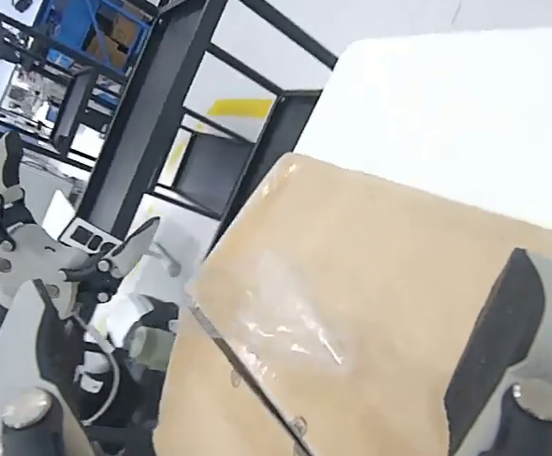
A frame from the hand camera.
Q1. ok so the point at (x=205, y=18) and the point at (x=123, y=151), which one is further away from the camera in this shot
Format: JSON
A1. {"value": "point at (x=123, y=151)"}

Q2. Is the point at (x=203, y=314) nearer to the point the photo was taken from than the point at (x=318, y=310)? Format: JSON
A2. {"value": false}

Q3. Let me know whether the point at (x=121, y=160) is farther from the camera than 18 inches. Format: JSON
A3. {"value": true}

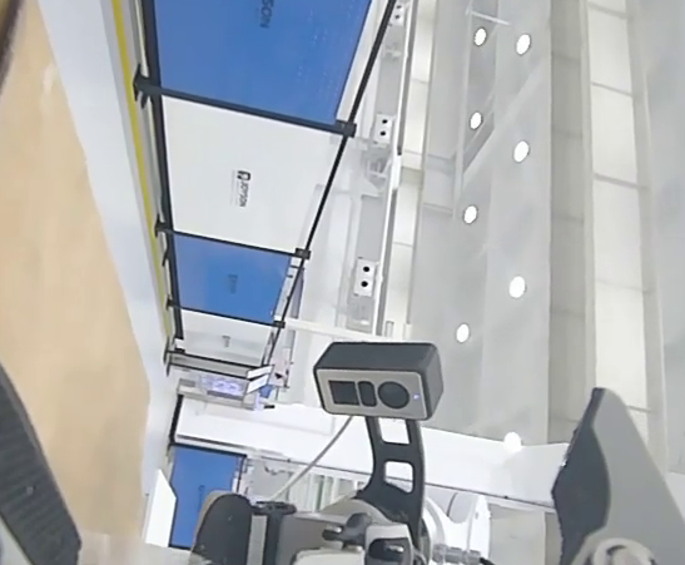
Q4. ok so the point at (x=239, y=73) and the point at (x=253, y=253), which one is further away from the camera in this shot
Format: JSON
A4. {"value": "point at (x=253, y=253)"}

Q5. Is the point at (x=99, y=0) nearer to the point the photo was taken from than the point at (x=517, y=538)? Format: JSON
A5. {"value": true}

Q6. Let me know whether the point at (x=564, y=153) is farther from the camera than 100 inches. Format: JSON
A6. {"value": true}

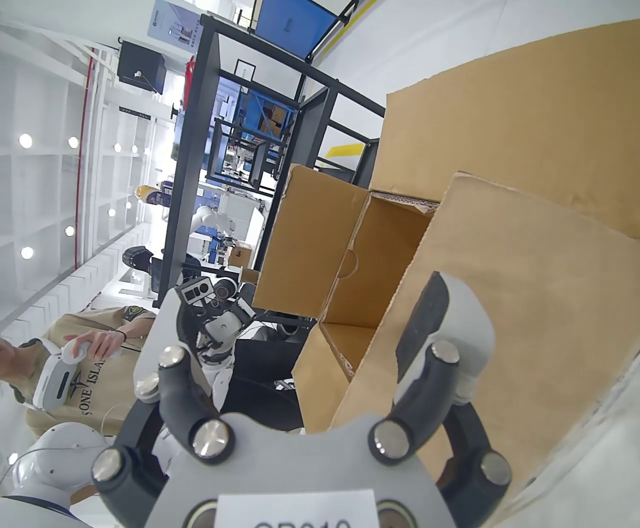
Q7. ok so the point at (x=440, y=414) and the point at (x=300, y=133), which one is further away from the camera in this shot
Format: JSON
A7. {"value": "point at (x=300, y=133)"}

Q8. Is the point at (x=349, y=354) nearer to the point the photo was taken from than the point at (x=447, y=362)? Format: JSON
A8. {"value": false}

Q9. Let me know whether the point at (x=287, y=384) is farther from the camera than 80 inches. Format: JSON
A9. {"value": false}

